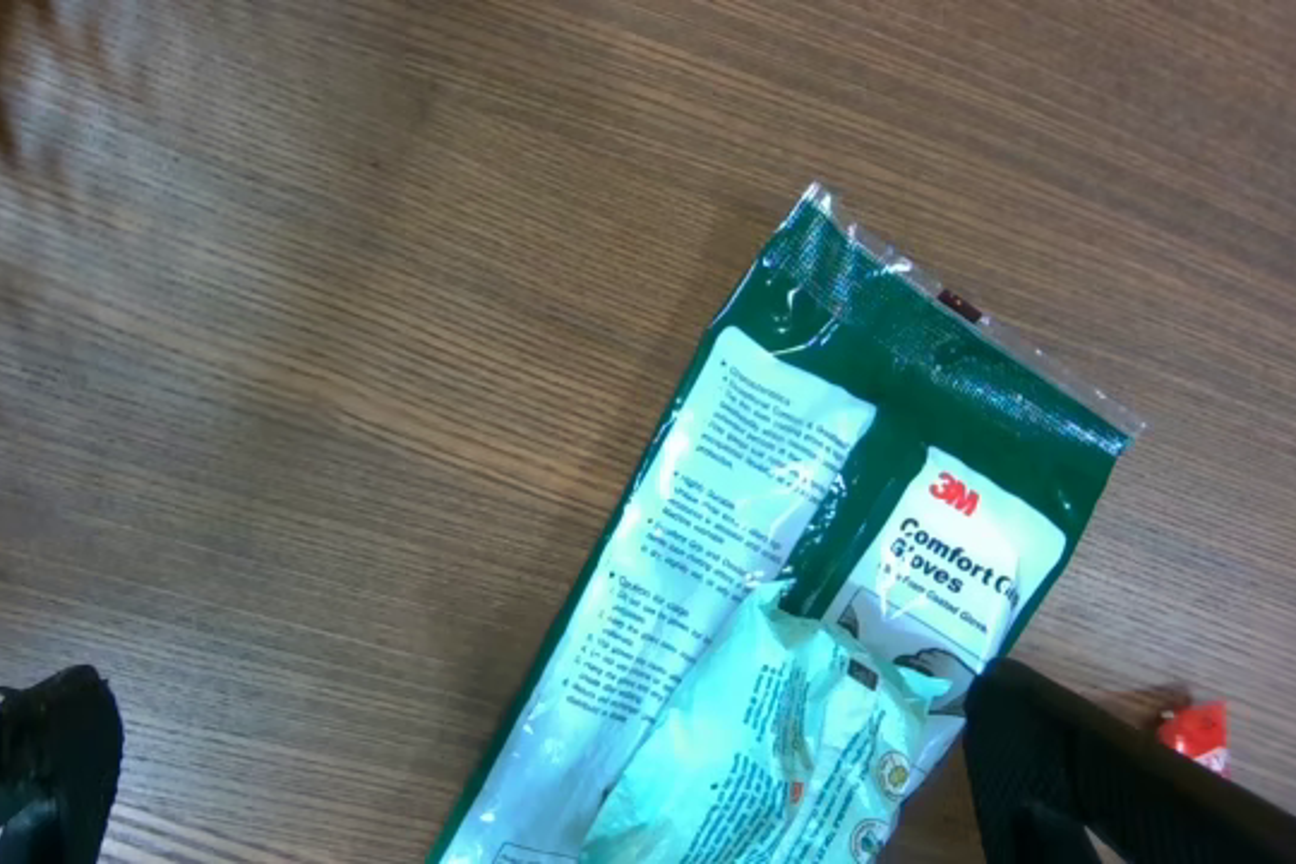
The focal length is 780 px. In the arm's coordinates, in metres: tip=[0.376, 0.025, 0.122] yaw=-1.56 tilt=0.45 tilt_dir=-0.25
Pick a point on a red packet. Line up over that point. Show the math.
Red packet: at (1191, 730)
Where the gripper would land: (501, 537)
Offset right in the picture ≈ 0.232 m
Offset up in the picture ≈ -0.069 m
Picture right, in the arm's axes = (cos(yaw), sin(yaw)) = (cos(-1.56), sin(-1.56)) = (0.011, -1.000)
Picture up, in the arm's axes = (-sin(yaw), cos(yaw)) = (1.000, 0.011)
Move = offset right × picture right + offset up × picture up = 0.232 × (0.011, -1.000) + (-0.069) × (1.000, 0.011) = (-0.066, -0.233) m
Target = tip + move = (0.376, 0.025) + (-0.066, -0.233) = (0.310, -0.208) m
Distance to move = √((-0.066)² + (-0.233)²) = 0.242 m
Lined up before moving (within 0.02 m)? 0.242 ≥ 0.02, so no
